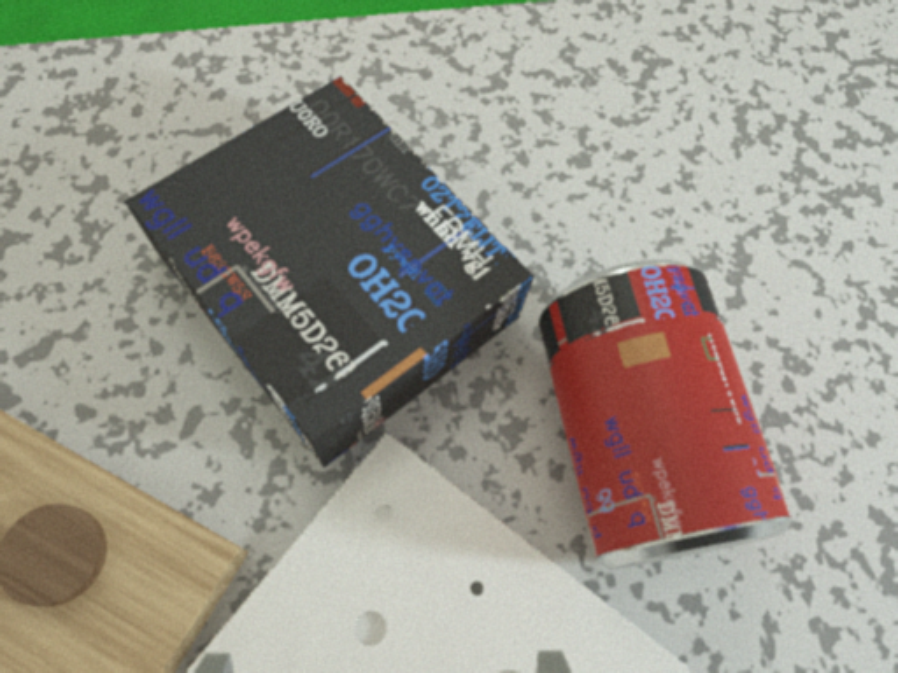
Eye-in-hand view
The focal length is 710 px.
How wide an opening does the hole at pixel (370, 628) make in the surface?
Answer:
13 millimetres
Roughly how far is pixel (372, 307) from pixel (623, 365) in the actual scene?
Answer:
104 millimetres
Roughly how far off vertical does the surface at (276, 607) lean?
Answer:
90°
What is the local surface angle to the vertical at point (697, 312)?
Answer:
66°
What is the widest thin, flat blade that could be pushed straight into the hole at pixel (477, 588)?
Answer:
6 millimetres
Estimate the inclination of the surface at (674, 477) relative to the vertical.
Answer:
68°
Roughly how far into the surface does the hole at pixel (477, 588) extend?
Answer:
7 millimetres
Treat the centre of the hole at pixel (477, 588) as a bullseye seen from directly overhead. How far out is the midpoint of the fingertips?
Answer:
40 millimetres
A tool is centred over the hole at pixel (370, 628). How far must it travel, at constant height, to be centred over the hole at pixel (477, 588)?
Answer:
45 millimetres
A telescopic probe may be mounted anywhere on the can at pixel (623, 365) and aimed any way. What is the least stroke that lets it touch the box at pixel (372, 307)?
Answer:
12 millimetres
